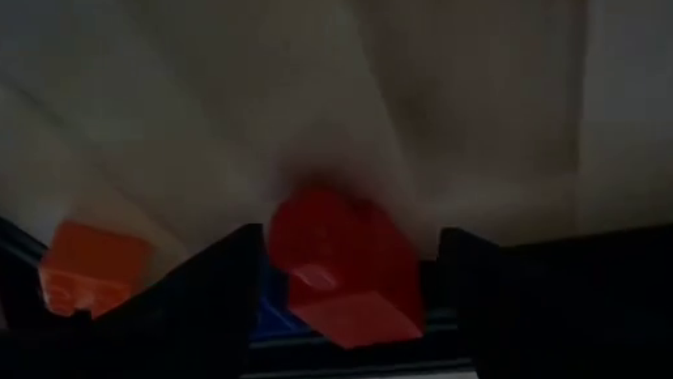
To bring the small orange block seen at x=92, y=265 within the gripper's grasp, should the gripper travel toward the camera image's right side?
Answer:
no
Horizontally in the camera view, the space between the small orange block seen at x=92, y=265 and the red block seen at x=339, y=246 lies on which side of the small orange block seen at x=92, y=265, left or right?
Answer:
right
